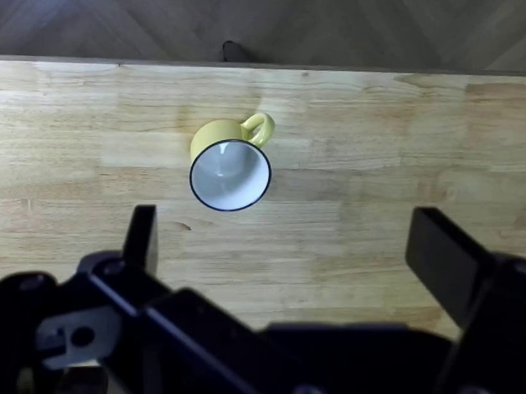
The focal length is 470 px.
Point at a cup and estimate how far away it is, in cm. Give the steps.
Pixel: (230, 169)
Edges: (230, 211), (232, 120)
Size in pixels = √((232 - 230)² + (211 - 120)²) = 91 px
True size ≈ 11.3 cm
Distance = focal length · true size / size in pixels = 470 · 11.3 / 91 = 58.4 cm
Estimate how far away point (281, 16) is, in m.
1.304
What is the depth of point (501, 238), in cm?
72.8
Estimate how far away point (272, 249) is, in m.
0.707
